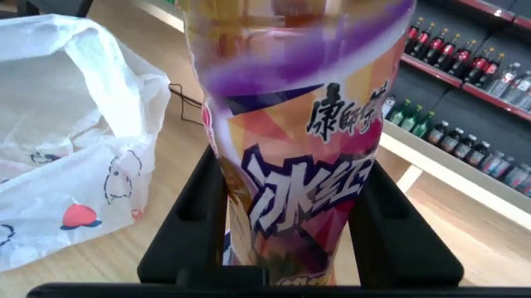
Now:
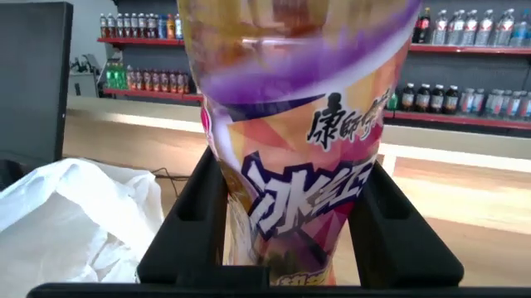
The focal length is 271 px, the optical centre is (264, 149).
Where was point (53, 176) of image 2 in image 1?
[67, 30]
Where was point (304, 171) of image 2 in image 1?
moved
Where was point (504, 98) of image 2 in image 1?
[527, 176]
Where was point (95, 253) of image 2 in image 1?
[80, 131]
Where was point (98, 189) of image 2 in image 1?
[108, 63]
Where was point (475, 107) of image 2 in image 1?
[496, 172]
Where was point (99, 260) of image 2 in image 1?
[81, 139]
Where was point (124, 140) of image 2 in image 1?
[151, 42]
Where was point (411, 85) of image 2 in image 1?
[445, 124]
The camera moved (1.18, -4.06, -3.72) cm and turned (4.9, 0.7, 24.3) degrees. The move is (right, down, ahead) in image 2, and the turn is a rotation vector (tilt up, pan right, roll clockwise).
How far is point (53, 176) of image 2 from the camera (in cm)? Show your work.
In image 1: (67, 30)
Lens distortion: small
With the camera's turn undone = (67, 30) rotated by (-4.9, -0.7, -24.3) degrees = (39, 145)
Parallax in y = 145 - 176 = -31 px
Pixels from centre = 145 - 149 = -4 px
Depth = (focal length * move down - pixels from centre * move ahead) / parallax = (271 * (-4.06) - (-4) * (-3.72)) / (-31) = (-1100.26 - 14.88) / (-31) = -1115.14 / (-31) = 36.0 cm
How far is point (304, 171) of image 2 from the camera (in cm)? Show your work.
In image 1: it moved, so can't triangulate
Estimated depth: about 7.3 cm
